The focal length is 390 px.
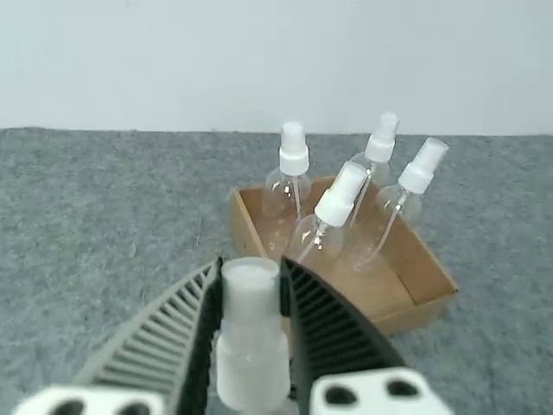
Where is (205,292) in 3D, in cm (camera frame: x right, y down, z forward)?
(-1.9, 2.2, 10.4)

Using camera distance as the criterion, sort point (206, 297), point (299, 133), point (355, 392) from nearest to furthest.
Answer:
point (355, 392)
point (206, 297)
point (299, 133)

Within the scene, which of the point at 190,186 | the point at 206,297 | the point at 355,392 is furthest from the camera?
the point at 190,186

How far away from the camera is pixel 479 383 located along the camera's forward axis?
0.998 ft

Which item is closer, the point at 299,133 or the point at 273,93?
the point at 299,133

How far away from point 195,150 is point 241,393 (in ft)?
1.251

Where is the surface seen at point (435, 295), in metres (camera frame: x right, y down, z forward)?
(0.145, 0.076, 0.352)

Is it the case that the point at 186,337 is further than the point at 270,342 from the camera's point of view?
No

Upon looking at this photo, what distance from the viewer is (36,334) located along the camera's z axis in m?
0.300

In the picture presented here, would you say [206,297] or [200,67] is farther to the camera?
[200,67]

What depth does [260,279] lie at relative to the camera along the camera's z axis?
0.385 ft

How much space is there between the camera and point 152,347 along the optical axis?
0.085 m

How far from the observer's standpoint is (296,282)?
0.111 metres

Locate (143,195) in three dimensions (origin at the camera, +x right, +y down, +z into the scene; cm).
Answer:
(-13.9, -1.6, 41.6)

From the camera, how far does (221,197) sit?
43.2 centimetres

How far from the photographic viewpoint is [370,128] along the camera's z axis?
0.571m

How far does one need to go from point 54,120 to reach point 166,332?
468 millimetres

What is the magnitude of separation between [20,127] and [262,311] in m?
0.474

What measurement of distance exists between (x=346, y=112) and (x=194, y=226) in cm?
28.0

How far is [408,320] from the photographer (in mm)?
315

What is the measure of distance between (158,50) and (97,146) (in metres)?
0.132

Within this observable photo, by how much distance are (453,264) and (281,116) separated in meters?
0.285

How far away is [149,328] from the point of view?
90 mm
